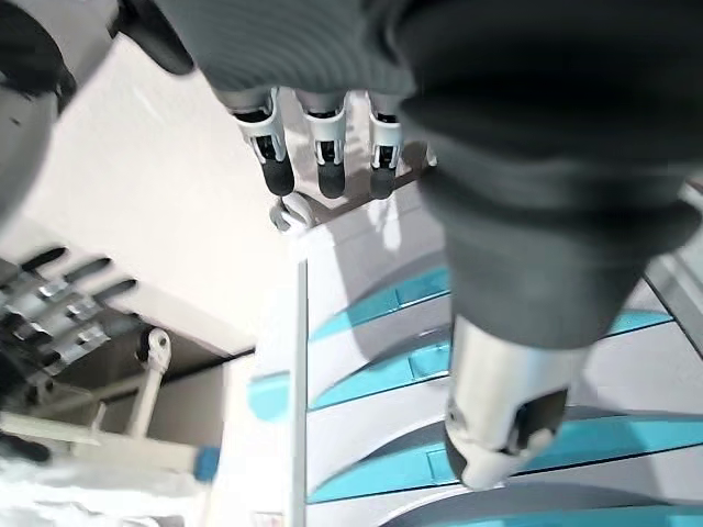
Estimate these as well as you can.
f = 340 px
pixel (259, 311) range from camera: 122.0 centimeters
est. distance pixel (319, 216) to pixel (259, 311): 51.9 centimeters
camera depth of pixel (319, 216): 84.3 centimeters
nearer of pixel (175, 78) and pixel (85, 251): pixel (175, 78)
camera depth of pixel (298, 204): 80.2 centimeters
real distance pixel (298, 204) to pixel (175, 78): 32.4 centimeters
